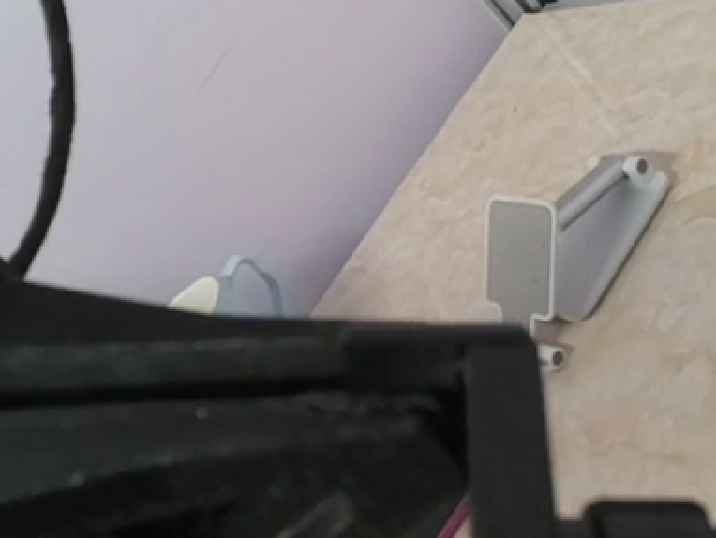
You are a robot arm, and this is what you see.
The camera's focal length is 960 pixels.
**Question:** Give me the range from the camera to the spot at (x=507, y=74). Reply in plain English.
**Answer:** Seen from the camera, the spot at (x=507, y=74) lies at a depth of 80.5 cm.

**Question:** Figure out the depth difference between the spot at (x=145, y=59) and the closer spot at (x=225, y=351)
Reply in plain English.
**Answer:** The depth of the spot at (x=145, y=59) minus the depth of the spot at (x=225, y=351) comes out to 61.5 cm.

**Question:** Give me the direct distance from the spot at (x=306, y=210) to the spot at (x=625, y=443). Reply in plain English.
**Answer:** From the spot at (x=306, y=210) to the spot at (x=625, y=443) it is 43.3 cm.

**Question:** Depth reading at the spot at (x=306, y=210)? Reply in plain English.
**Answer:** The camera depth at the spot at (x=306, y=210) is 83.4 cm.

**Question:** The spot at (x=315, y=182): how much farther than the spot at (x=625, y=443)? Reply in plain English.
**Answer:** Seen from the camera, the spot at (x=315, y=182) lies further off than the spot at (x=625, y=443) by about 37.0 cm.

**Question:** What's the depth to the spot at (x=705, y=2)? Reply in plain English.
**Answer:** The spot at (x=705, y=2) is at a depth of 65.6 cm.

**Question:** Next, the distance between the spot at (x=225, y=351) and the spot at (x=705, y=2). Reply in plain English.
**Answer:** The real-world distance between the spot at (x=225, y=351) and the spot at (x=705, y=2) is approximately 62.5 cm.

